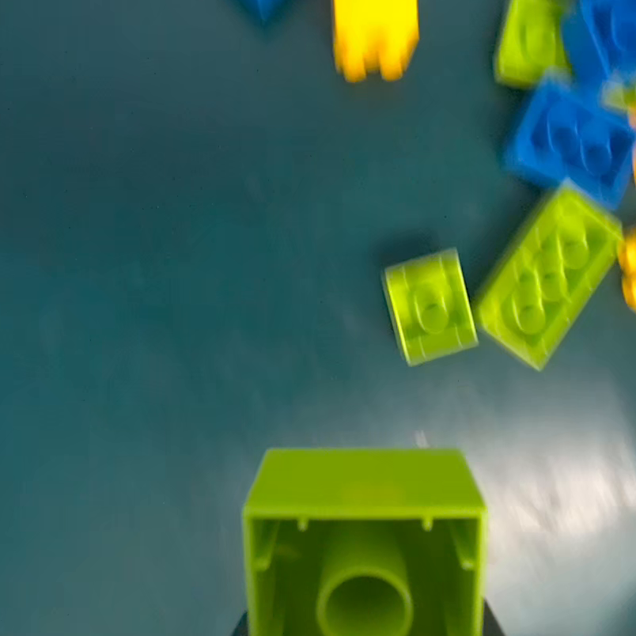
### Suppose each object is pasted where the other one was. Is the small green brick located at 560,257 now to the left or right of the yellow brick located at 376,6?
Left.

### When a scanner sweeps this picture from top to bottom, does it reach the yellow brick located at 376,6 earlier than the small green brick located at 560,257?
Yes.

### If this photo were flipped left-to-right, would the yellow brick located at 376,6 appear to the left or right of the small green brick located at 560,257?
Right.

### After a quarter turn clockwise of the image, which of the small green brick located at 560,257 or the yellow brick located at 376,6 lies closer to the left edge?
The small green brick.

